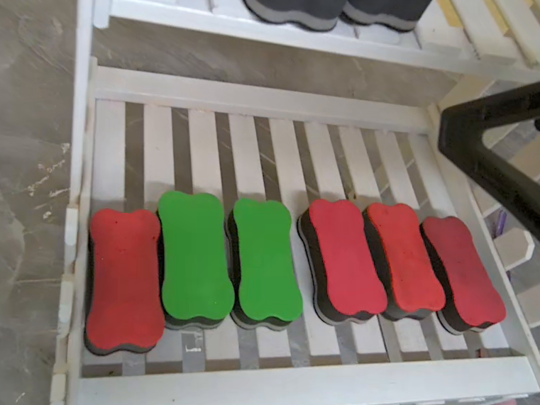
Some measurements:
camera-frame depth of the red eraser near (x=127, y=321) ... 23.1 centimeters
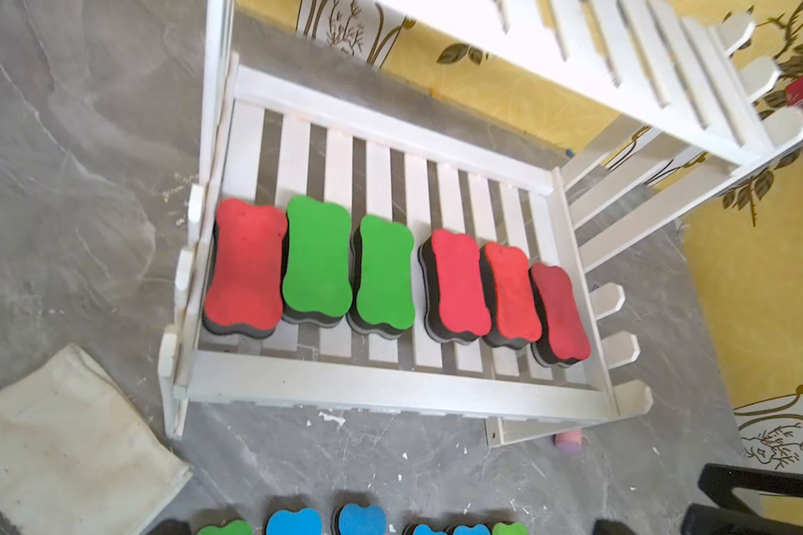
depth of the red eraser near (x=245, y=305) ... 21.0 centimeters
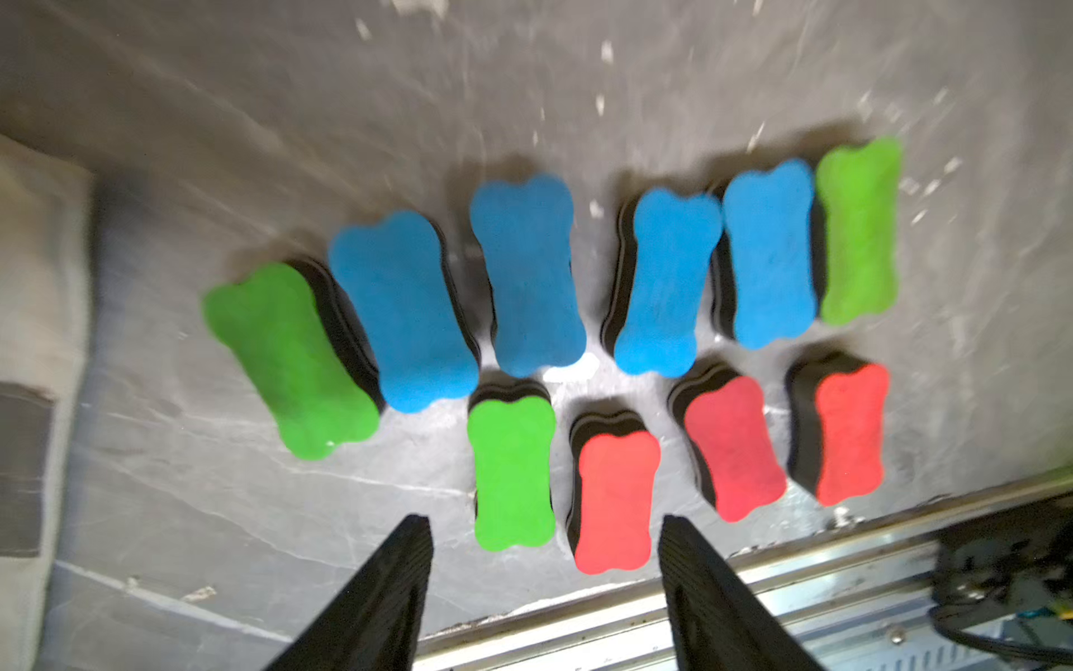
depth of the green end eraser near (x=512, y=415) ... 16.0 centimeters
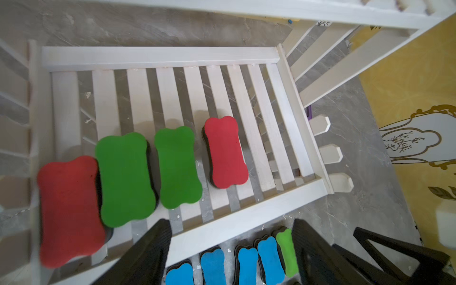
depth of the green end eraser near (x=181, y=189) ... 14.5 centimeters
